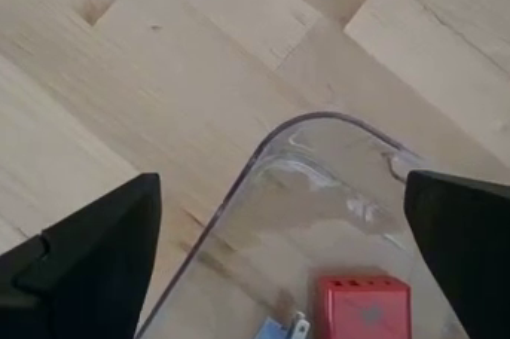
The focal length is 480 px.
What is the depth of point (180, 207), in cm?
27.9
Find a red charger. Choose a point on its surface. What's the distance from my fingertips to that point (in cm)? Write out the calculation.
Where the fingertips would meet: at (292, 195), depth ≈ 10.9 cm
Red charger: at (363, 302), depth ≈ 25.3 cm
Ahead = object depth - fingertip depth = 25.3 - 10.9 = 14.4 cm
Right of the fingertips ≈ 5.1 cm
Down from the fingertips ≈ 8.1 cm
Total distance = sqrt(ahead^2 + right^2 + down^2) = sqrt(14.4^2 + 5.1^2 + 8.1^2) = 17.3 cm
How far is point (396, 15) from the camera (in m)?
0.30
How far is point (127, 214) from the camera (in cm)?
8.5
